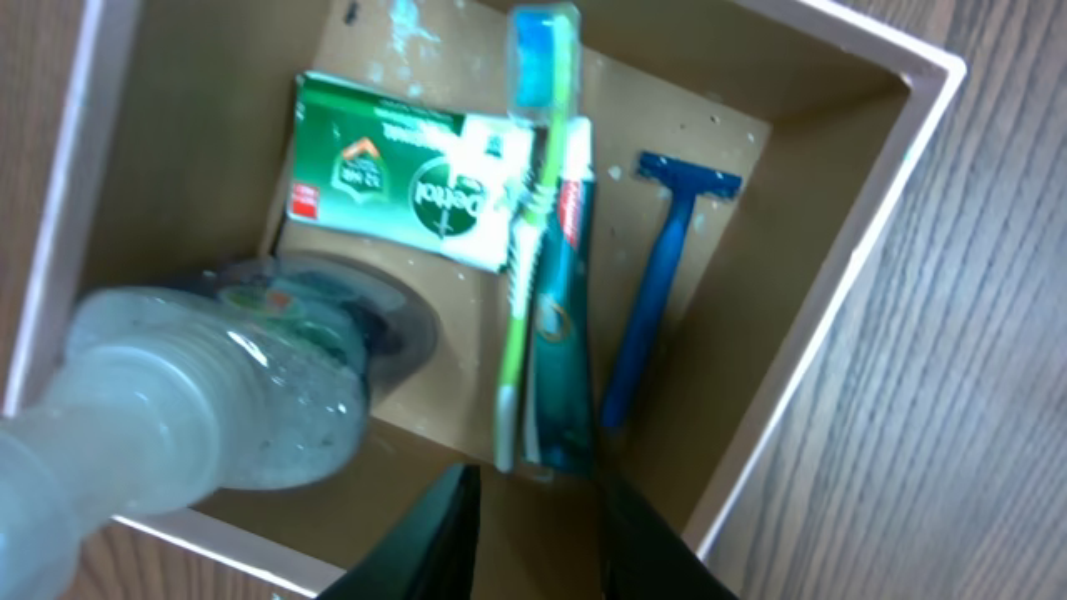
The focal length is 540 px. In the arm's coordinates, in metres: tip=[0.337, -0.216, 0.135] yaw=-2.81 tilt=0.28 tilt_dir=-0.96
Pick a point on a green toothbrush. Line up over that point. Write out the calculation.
Green toothbrush: pixel (546, 59)
Where the gripper would land: (557, 330)
Error right in the picture ~ -0.003 m
Error up in the picture ~ 0.094 m
Picture right, in the arm's axes = (cos(yaw), sin(yaw)) = (cos(-2.81), sin(-2.81)) = (-0.946, -0.326)
Picture up, in the arm's axes = (-sin(yaw), cos(yaw)) = (0.326, -0.946)
Move = error right * picture right + error up * picture up = -0.003 * (-0.946, -0.326) + 0.094 * (0.326, -0.946) = (0.033, -0.088) m
New position = tip + move = (0.337, -0.216) + (0.033, -0.088) = (0.370, -0.304) m
Distance to move = sqrt(0.033**2 + (-0.088)**2) = 0.094 m
Lined up already (within 0.02 m)? 0.094 >= 0.02, so no
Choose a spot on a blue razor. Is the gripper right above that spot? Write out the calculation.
Blue razor: pixel (691, 180)
Where the gripper would land: (557, 330)
Error right in the picture ~ 0.052 m
Error up in the picture ~ 0.058 m
Picture right, in the arm's axes = (cos(yaw), sin(yaw)) = (cos(-2.81), sin(-2.81)) = (-0.946, -0.326)
Picture up, in the arm's axes = (-sin(yaw), cos(yaw)) = (0.326, -0.946)
Move = error right * picture right + error up * picture up = 0.052 * (-0.946, -0.326) + 0.058 * (0.326, -0.946) = (-0.030, -0.072) m
New position = tip + move = (0.337, -0.216) + (-0.030, -0.072) = (0.307, -0.288) m
Distance to move = sqrt((-0.030)**2 + (-0.072)**2) = 0.078 m
Lined up (within 0.02 m)? 0.078 >= 0.02, so no
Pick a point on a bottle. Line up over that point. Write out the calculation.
Bottle: pixel (209, 389)
Where the gripper would land: (557, 330)
Error right in the picture ~ -0.072 m
Error up in the picture ~ 0.009 m (measured in the arm's xy plane; from this camera angle, the point appears below the landing spot)
Picture right, in the arm's axes = (cos(yaw), sin(yaw)) = (cos(-2.81), sin(-2.81)) = (-0.946, -0.326)
Picture up, in the arm's axes = (-sin(yaw), cos(yaw)) = (0.326, -0.946)
Move = error right * picture right + error up * picture up = -0.072 * (-0.946, -0.326) + 0.009 * (0.326, -0.946) = (0.071, 0.015) m
New position = tip + move = (0.337, -0.216) + (0.071, 0.015) = (0.408, -0.201) m
Distance to move = sqrt(0.071**2 + 0.015**2) = 0.073 m
Lined up already (within 0.02 m)? 0.073 >= 0.02, so no
